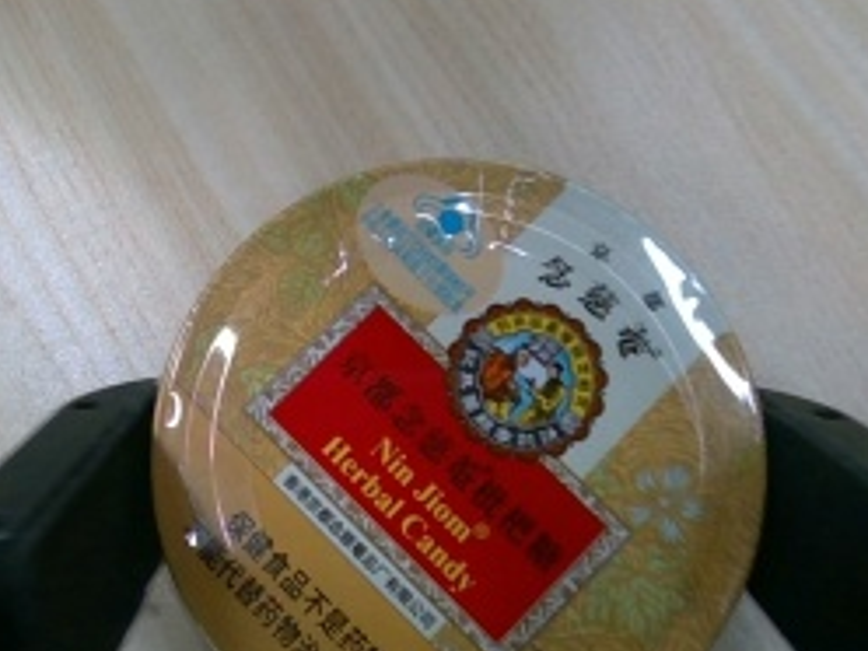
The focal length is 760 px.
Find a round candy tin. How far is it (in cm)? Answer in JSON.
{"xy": [463, 442], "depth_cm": 8.4}
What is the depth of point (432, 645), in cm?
8.3
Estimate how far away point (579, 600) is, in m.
0.08
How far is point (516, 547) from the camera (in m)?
0.08
